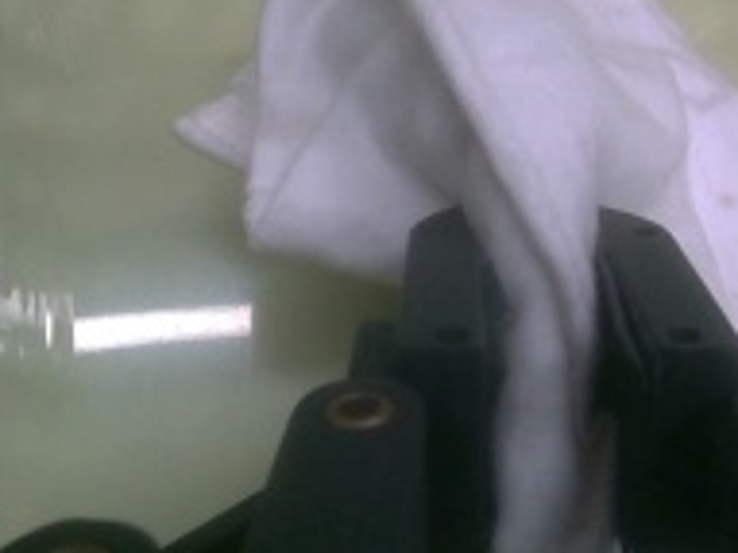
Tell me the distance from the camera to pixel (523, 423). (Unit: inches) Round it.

4in

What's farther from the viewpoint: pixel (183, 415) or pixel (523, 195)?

Pixel (183, 415)

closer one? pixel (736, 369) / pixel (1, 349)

Pixel (736, 369)

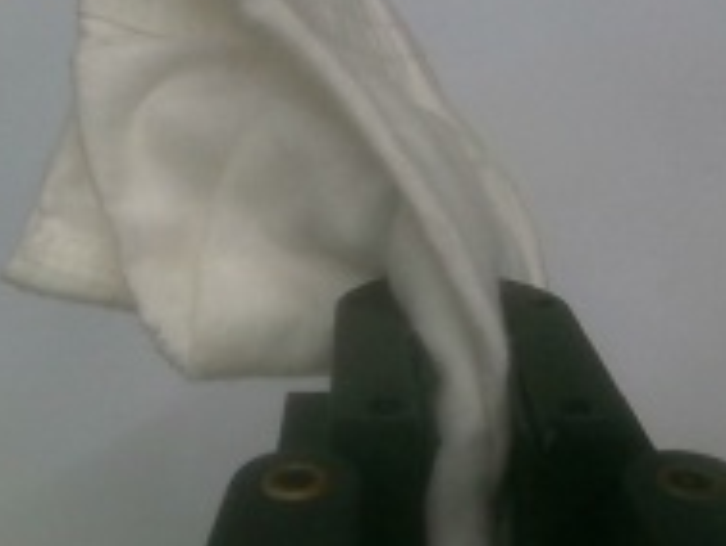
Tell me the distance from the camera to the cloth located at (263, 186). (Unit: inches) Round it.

4in

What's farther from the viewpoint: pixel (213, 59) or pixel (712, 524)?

Pixel (213, 59)

